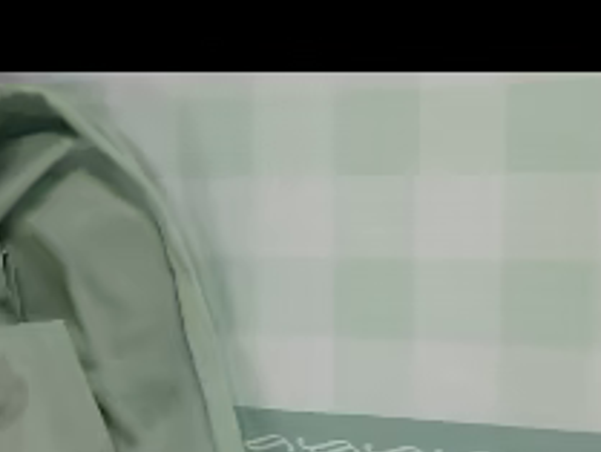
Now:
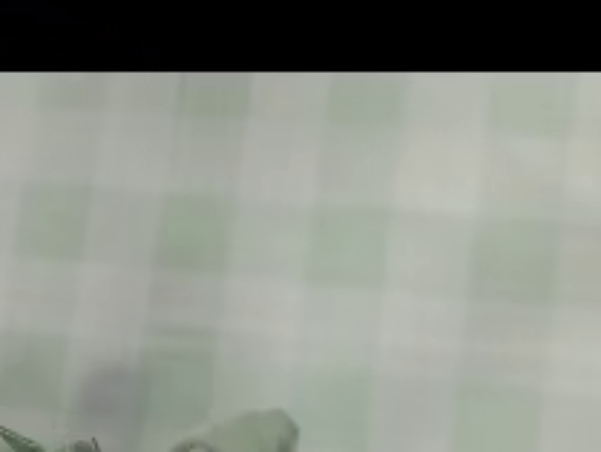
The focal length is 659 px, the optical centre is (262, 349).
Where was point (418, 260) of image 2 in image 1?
out of view
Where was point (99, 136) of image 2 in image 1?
out of view
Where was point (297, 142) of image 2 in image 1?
out of view
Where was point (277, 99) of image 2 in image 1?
out of view
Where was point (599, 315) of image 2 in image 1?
out of view
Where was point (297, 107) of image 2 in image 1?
out of view
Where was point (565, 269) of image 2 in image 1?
out of view
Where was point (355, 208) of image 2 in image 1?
out of view
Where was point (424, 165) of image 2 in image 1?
out of view
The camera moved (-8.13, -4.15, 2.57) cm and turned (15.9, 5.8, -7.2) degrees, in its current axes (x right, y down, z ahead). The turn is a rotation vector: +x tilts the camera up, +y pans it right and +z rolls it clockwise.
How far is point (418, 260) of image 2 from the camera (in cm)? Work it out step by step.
Same point in image 1: out of view, so can't triangulate
Estimated depth ≈ 32.6 cm
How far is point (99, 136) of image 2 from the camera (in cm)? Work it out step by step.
Same point in image 1: out of view, so can't triangulate
Estimated depth ≈ 35.9 cm
